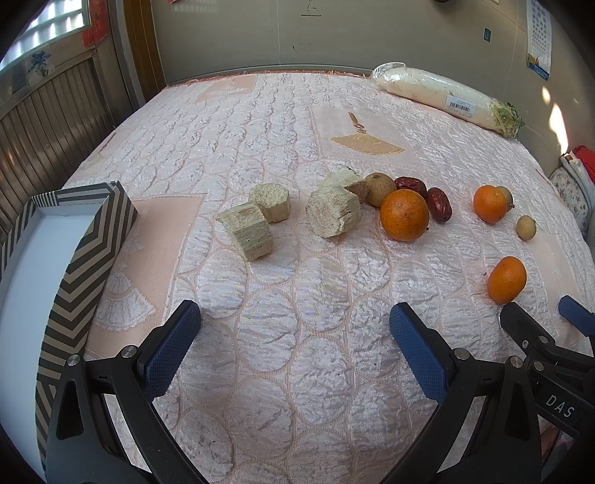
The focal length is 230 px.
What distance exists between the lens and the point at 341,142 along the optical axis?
0.211m

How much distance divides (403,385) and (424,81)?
1.375 feet

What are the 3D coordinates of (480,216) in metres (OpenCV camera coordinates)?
(0.162, -0.023, 0.150)

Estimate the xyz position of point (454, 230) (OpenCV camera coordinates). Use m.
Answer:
(0.123, -0.010, 0.145)

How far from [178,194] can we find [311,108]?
20.4 cm

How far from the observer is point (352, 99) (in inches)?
11.52

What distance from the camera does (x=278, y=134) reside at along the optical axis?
0.219 meters

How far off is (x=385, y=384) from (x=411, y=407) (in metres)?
0.021

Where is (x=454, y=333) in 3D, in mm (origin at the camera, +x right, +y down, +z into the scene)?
(92, 51, 100)

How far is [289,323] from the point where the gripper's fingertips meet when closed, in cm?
2.1

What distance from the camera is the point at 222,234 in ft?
0.471

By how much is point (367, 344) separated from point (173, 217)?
0.152 meters

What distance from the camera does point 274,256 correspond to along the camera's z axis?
0.133 metres

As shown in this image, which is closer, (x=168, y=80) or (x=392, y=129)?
(x=392, y=129)

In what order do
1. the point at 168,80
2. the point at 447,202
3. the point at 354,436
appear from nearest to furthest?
1. the point at 354,436
2. the point at 447,202
3. the point at 168,80

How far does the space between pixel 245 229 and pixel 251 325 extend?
49 millimetres

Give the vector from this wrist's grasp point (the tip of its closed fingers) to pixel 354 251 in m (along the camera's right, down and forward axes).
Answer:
(0.036, -0.030, 0.005)

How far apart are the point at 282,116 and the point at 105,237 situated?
0.229m

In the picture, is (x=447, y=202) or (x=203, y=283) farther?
(x=447, y=202)

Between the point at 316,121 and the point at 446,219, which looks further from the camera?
the point at 316,121

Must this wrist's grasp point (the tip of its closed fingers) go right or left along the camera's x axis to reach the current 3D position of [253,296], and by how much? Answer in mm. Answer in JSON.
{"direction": "left", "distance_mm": 22}

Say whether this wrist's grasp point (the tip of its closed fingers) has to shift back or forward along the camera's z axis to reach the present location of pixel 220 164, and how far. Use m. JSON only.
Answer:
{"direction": "forward", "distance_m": 0.059}

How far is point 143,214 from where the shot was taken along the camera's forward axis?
15.6 centimetres

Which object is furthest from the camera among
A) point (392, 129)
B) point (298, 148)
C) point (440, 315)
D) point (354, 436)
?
point (392, 129)

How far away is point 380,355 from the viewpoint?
99mm

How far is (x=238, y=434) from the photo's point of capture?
76mm

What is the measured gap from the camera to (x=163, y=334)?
0.250 feet
